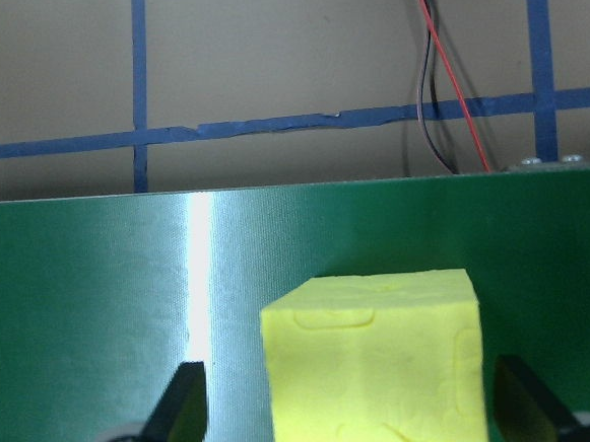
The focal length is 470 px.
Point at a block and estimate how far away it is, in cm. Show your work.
Pixel: (374, 356)
Edge pixels: (267, 367), (481, 354)
Apparent size = √((481 - 267)² + (367 - 354)²) = 214 px
True size ≈ 6.2 cm
Depth = focal length · true size / apparent size = 470 · 6.2 / 214 = 13.6 cm
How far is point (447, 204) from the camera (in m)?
0.18
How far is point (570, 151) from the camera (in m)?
0.23
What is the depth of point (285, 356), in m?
0.14
